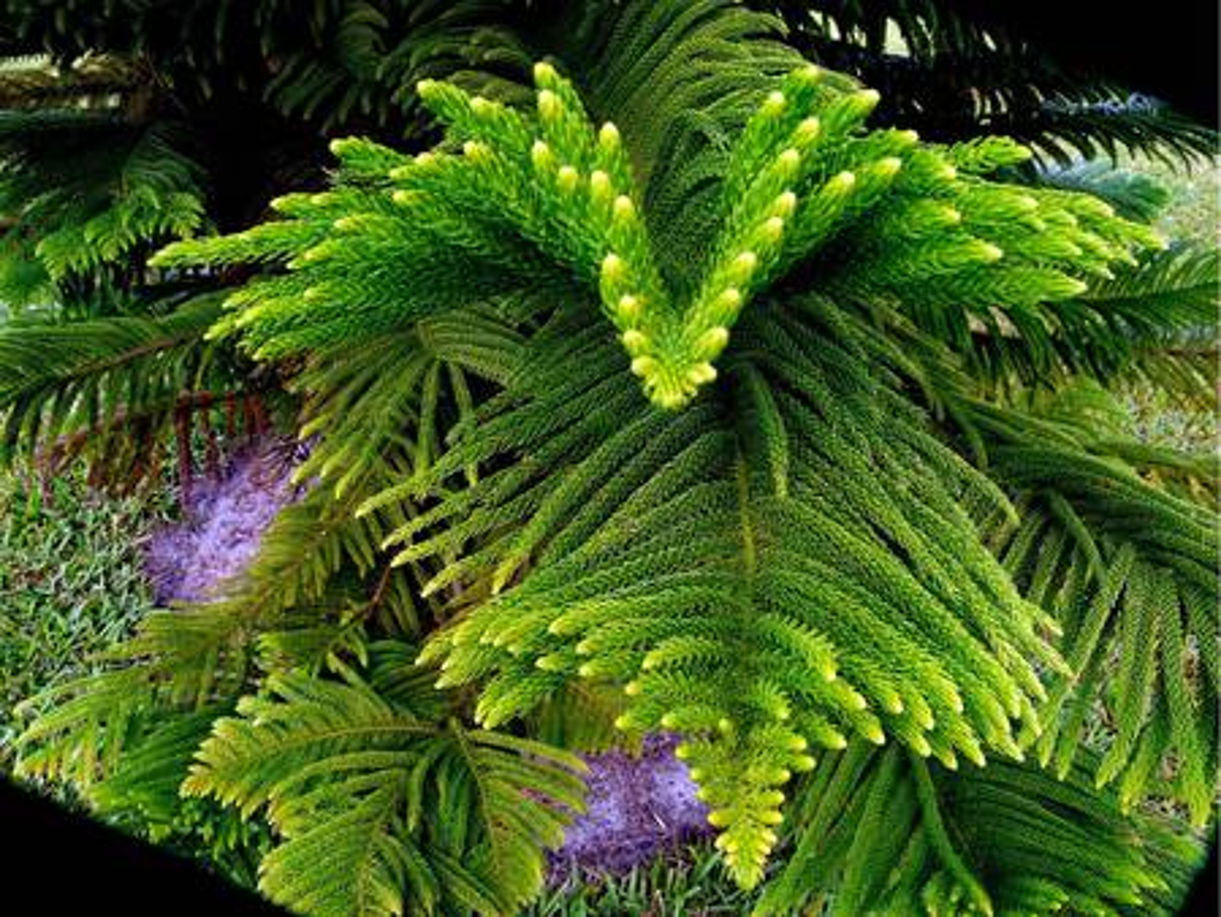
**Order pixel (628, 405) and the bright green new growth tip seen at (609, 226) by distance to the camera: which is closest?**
the bright green new growth tip seen at (609, 226)

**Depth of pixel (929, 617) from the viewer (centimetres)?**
around 90.5 cm

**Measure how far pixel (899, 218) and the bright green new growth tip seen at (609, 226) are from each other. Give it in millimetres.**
around 146 mm

